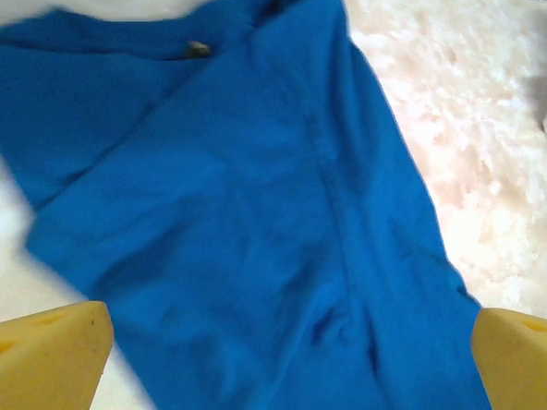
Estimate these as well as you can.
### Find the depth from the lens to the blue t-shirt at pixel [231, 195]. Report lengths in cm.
approximately 21.8 cm

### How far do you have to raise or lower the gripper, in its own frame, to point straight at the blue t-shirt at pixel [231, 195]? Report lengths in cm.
down: 2.6 cm

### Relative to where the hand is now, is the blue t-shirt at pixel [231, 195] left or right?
left

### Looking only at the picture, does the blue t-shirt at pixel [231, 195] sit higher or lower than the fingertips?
higher

